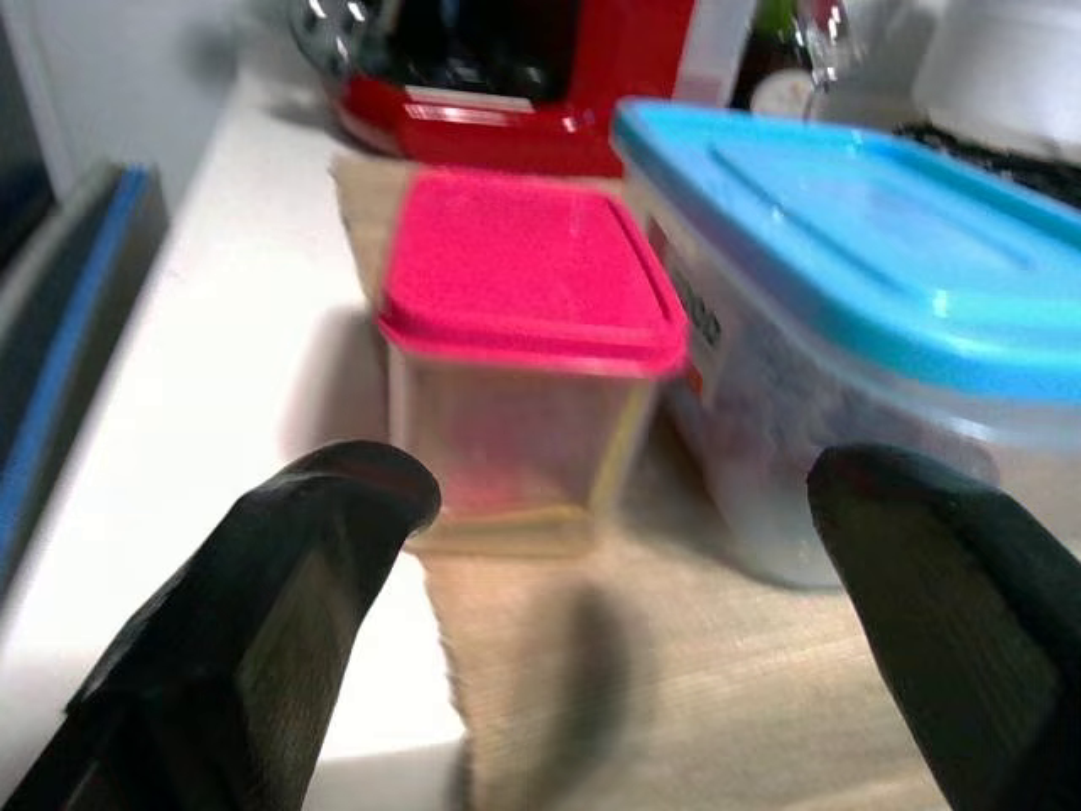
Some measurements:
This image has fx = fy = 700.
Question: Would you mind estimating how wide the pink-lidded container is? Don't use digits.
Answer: six centimetres

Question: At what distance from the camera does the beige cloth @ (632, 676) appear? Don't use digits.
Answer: sixteen centimetres

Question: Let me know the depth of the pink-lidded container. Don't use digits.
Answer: fourteen centimetres

